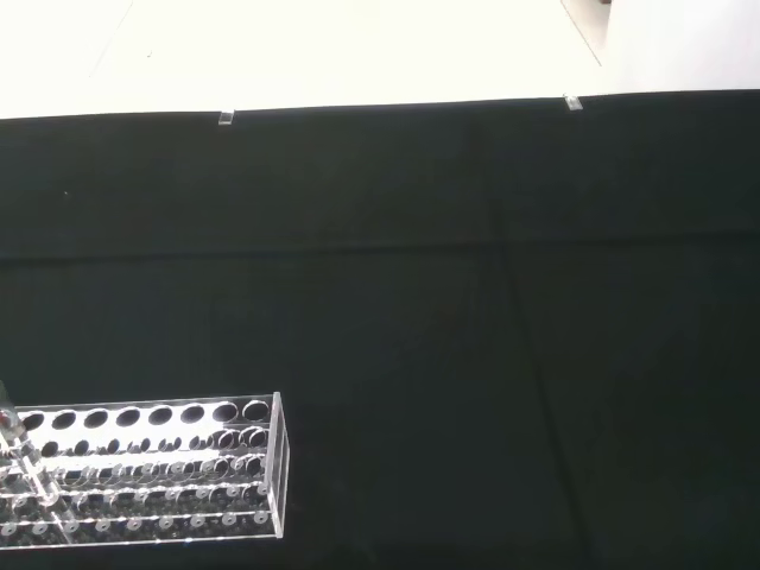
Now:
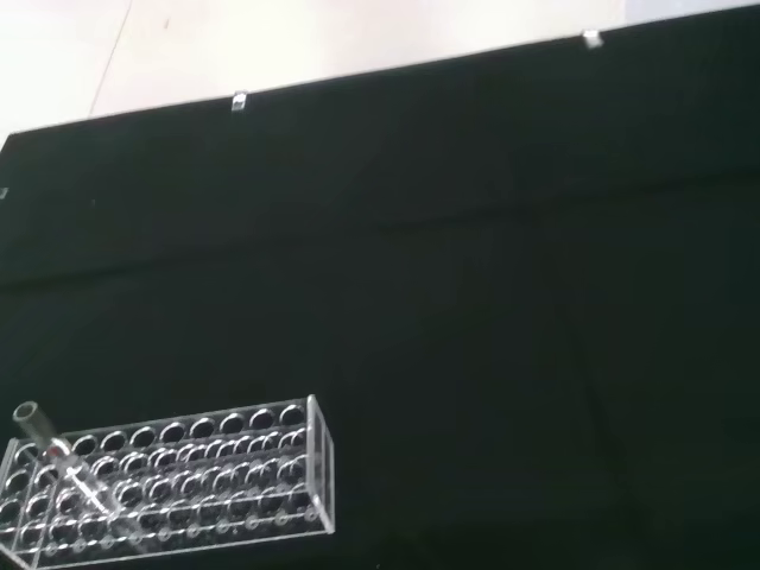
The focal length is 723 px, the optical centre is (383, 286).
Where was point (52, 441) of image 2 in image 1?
[2, 410]
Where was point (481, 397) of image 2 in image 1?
[444, 417]
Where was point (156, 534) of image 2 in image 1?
[94, 522]
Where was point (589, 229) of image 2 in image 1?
[560, 272]
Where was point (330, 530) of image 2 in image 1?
[279, 535]
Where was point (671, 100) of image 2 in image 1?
[643, 165]
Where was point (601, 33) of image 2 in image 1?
[580, 99]
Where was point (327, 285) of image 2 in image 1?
[298, 296]
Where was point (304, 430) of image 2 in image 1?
[266, 426]
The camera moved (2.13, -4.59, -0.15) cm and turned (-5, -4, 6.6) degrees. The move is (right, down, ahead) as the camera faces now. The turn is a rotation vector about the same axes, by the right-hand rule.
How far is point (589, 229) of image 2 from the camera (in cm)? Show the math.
In image 1: (560, 272)
Lens distortion: small
Corrected for the turn = (560, 272) rotated by (5, 4, -6.6) degrees = (609, 184)
Shift in y = 184 − 229 = -45 px
Pixels from centre = 184 − 286 = -102 px
Depth = (focal length × move down − pixels from centre × move ahead) ÷ shift = (723 × (-4.59) − (-102) × (-0.15)) ÷ (-45) = (-3318.57 − 15.3) ÷ (-45) = -3333.87 ÷ (-45) = 74.1 cm
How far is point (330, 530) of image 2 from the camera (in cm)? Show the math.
In image 1: (279, 535)
Lens distortion: small
Corrected for the turn = (279, 535) rotated by (5, 4, -6.6) degrees = (357, 472)
Shift in y = 472 − 530 = -58 px
Pixels from centre = 472 − 286 = 186 px
Depth = (focal length × move down − pixels from centre × move ahead) ÷ shift = (723 × (-4.59) − 186 × (-0.15)) ÷ (-58) = (-3318.57 − (-27.9)) ÷ (-58) = -3290.67 ÷ (-58) = 56.7 cm
